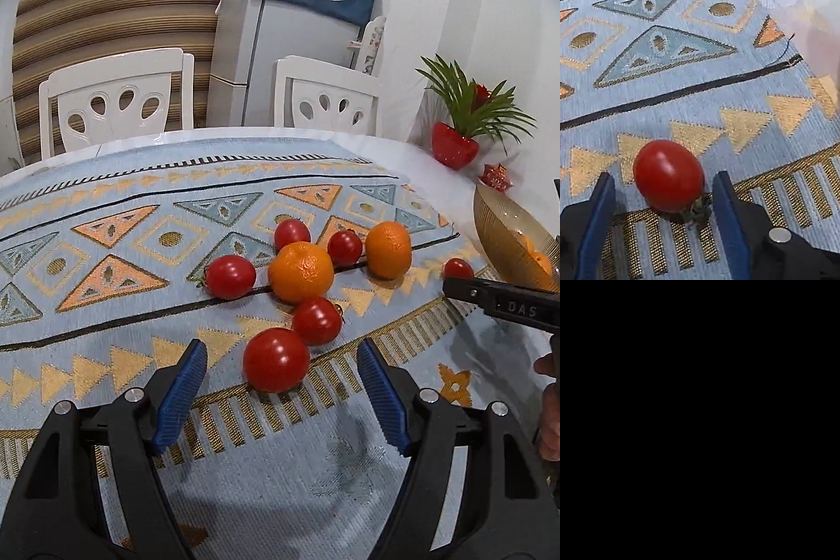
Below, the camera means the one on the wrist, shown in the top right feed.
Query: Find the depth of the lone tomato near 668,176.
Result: Roughly 4.2 in
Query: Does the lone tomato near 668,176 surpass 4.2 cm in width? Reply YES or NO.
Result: NO
